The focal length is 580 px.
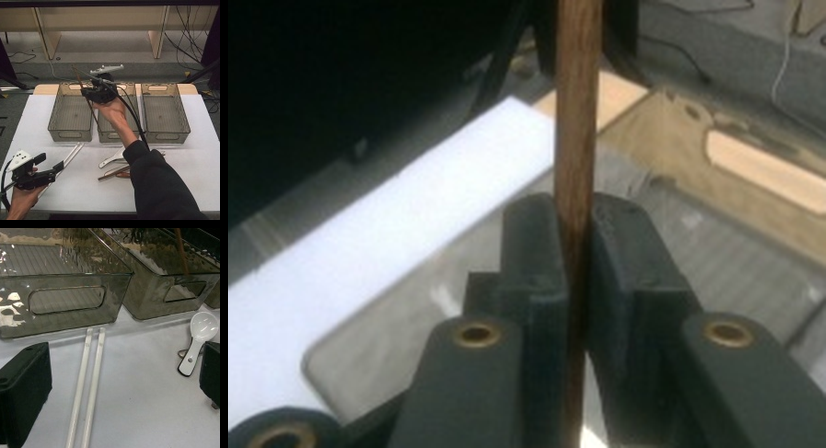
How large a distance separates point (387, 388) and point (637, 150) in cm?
21.0

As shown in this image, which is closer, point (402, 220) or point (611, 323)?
point (611, 323)

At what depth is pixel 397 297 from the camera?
289mm

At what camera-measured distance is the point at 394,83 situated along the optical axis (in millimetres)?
1442

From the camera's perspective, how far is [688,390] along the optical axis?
0.213 ft

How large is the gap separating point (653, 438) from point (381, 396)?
0.879ft

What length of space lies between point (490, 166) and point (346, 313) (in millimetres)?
154

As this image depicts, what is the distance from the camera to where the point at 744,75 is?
155.0 cm

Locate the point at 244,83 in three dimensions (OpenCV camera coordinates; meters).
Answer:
(-0.580, -0.289, 1.172)

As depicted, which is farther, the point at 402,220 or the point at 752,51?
the point at 752,51

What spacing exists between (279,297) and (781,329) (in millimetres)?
315

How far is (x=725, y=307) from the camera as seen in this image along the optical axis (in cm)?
33.2

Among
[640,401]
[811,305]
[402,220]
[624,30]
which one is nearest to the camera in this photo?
[640,401]

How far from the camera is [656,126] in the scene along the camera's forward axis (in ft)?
1.230

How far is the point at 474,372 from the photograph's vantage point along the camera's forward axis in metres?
0.062

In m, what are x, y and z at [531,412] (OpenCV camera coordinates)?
(0.000, 0.024, 0.075)

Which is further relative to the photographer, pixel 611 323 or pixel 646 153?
pixel 646 153

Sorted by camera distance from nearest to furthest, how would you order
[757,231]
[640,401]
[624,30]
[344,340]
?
[640,401], [344,340], [757,231], [624,30]

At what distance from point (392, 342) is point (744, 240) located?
8.61 inches

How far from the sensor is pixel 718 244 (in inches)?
14.33

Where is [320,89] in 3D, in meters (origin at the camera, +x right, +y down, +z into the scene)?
(-0.473, -0.309, 1.306)

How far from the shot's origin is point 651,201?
15.61 inches

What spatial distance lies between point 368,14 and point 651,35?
2.898ft
